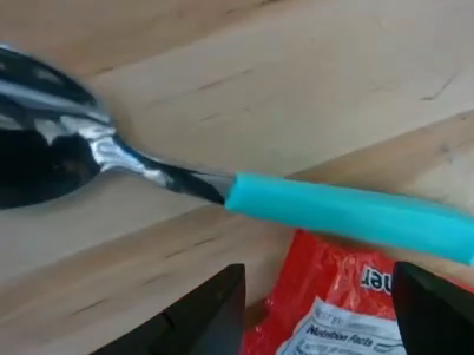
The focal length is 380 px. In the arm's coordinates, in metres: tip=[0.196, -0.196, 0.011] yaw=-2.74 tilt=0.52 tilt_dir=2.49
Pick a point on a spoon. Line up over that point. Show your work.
Spoon: at (14, 138)
Spot straight below the gripper: (316, 265)
Error right in the picture ≈ -0.062 m
Error up in the picture ≈ 0.049 m
Picture right, in the arm's axes = (cos(yaw), sin(yaw)) = (cos(-2.74), sin(-2.74)) = (-0.920, -0.391)
Picture up, in the arm's axes = (-sin(yaw), cos(yaw)) = (0.391, -0.920)
Move = error right × picture right + error up × picture up = -0.062 × (-0.920, -0.391) + 0.049 × (0.391, -0.920) = (0.076, -0.021) m
New position = tip + move = (0.196, -0.196) + (0.076, -0.021) = (0.272, -0.217) m
Length of the move = √(0.076² + (-0.021)²) = 0.079 m
Lined up to begin with (within 0.02 m)? 0.079 ≥ 0.02, so no
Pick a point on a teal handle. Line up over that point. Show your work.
Teal handle: at (402, 221)
Spot straight below the gripper: (316, 265)
Error right in the picture ≈ 0.027 m
Error up in the picture ≈ 0.009 m
Picture right, in the arm's axes = (cos(yaw), sin(yaw)) = (cos(-2.74), sin(-2.74)) = (-0.920, -0.391)
Picture up, in the arm's axes = (-sin(yaw), cos(yaw)) = (0.391, -0.920)
Move = error right × picture right + error up × picture up = 0.027 × (-0.920, -0.391) + 0.009 × (0.391, -0.920) = (-0.021, -0.019) m
New position = tip + move = (0.196, -0.196) + (-0.021, -0.019) = (0.175, -0.215) m
Length of the move = √((-0.021)² + (-0.019)²) = 0.028 m
Lined up to begin with (within 0.02 m)? 0.028 ≥ 0.02, so no
